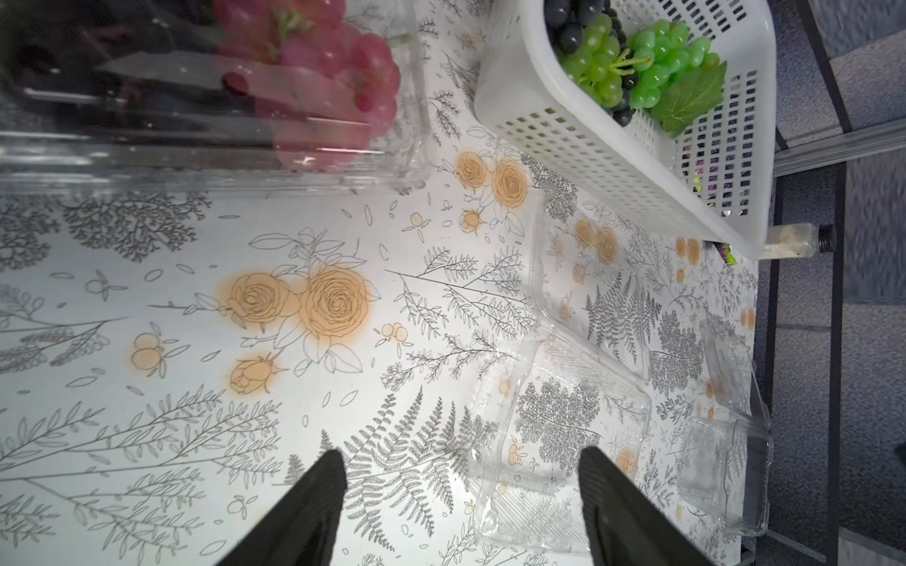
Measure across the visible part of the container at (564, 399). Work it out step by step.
Actual size ≈ 20.4 cm
Edge pixels: (488, 542), (605, 352)
Apparent size = √((605 − 488)² + (542 − 352)²) = 223 px
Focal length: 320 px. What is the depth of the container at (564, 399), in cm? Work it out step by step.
Depth = focal length × actual size / apparent size = 320 × 20.4 / 223 = 29.3 cm
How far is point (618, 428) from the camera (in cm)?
35.8
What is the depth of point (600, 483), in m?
0.08
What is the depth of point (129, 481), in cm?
14.8
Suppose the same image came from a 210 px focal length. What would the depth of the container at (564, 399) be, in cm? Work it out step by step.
Depth = focal length × actual size / apparent size = 210 × 20.4 / 223 = 19.2 cm
